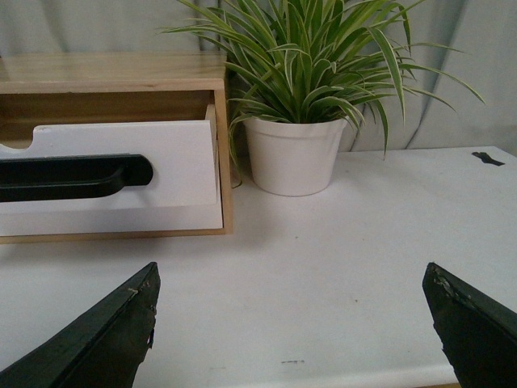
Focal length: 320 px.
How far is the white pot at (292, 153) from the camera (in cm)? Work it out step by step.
Actual span ≈ 13.9 cm
Edges: (249, 156), (335, 157)
Span in pixels = √((335 - 249)² + (157 - 156)²) = 86 px
Depth = focal length × actual span / span in pixels = 320 × 13.9 / 86 = 51.7 cm
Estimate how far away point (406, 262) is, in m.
0.398
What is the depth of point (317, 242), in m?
0.433
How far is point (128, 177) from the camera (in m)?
0.268
